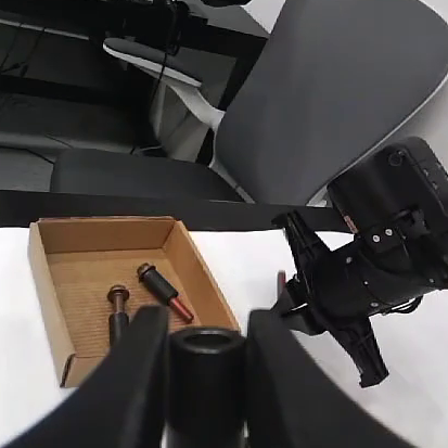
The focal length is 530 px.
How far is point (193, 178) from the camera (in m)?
1.337
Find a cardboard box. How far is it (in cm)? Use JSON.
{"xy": [84, 256], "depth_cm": 53.3}
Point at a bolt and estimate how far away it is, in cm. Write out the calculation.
Location: (117, 296)
Endpoints: (118, 284), (118, 311)
Size in pixels = 311 − 284 = 27 px
Physical size ≈ 2.5 cm
Depth = focal length × physical size ÷ size in pixels = 530 × 2.5 ÷ 27 = 49.1 cm
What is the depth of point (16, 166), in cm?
180.4
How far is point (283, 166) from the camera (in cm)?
112.5
